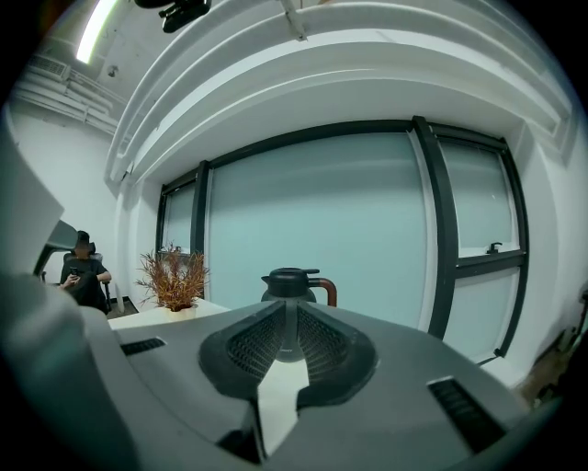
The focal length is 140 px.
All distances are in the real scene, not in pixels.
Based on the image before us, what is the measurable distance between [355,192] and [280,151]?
59.4 cm

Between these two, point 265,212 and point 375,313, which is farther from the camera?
point 265,212

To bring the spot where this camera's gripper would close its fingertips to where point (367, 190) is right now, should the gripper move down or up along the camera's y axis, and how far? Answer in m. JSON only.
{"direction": "up", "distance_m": 0.292}

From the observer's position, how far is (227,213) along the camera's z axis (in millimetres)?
1032

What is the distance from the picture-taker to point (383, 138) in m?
0.675

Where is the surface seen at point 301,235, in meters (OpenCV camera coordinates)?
(0.051, 0.014, 0.817)

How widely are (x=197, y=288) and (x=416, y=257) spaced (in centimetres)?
96.9

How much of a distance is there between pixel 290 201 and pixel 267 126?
0.519m

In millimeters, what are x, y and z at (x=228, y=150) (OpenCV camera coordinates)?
(-529, -679, 975)

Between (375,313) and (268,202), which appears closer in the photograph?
(375,313)

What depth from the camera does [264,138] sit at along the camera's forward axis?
2.877ft

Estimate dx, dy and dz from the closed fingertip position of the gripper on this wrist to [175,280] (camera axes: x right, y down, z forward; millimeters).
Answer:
(-319, 76, 201)

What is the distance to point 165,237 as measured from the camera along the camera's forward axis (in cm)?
139.9

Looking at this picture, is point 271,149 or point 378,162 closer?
point 378,162

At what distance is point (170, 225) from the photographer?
4.535ft

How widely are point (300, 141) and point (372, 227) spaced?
721mm

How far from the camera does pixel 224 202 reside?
1.052 metres

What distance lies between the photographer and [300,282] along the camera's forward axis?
0.294 m

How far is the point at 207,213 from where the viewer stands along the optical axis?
109.8 cm

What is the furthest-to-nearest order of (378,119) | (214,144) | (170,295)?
(214,144) > (378,119) > (170,295)

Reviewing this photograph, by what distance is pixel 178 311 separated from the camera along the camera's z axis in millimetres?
313

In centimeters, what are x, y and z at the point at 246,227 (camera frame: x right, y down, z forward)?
(-33.0, -4.2, 95.8)

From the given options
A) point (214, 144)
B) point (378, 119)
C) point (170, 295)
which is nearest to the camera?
point (170, 295)

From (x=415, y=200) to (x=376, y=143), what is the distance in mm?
416

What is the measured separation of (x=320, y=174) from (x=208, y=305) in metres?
0.927

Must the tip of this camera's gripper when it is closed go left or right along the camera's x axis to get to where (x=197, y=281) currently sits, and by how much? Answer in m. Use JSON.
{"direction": "left", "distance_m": 0.277}

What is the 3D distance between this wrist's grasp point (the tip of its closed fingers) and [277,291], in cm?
20.3
